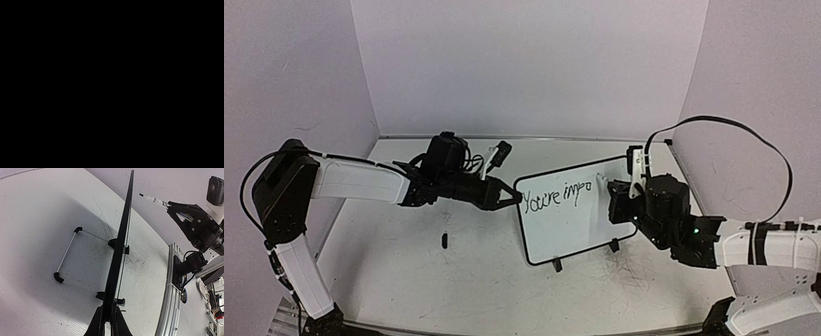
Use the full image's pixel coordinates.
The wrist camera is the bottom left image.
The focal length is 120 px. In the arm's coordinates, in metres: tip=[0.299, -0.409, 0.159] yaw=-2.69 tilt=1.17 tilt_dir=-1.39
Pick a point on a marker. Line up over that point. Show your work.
Marker: at (154, 200)
Going straight down, the gripper lands at: (67, 317)
Error right in the picture ≈ 0.062 m
Error up in the picture ≈ 0.170 m
Picture right, in the arm's axes = (cos(yaw), sin(yaw)) = (cos(-2.69), sin(-2.69)) = (-0.900, -0.436)
Picture up, in the arm's axes = (-sin(yaw), cos(yaw)) = (0.436, -0.900)
Move = error right × picture right + error up × picture up = 0.062 × (-0.900, -0.436) + 0.170 × (0.436, -0.900) = (0.018, -0.180) m
Goal = tip + move = (0.299, -0.409) + (0.018, -0.180) = (0.317, -0.589) m
Length of the move = √(0.018² + (-0.180)²) = 0.181 m
Lined up already (within 0.02 m)? 0.181 ≥ 0.02, so no
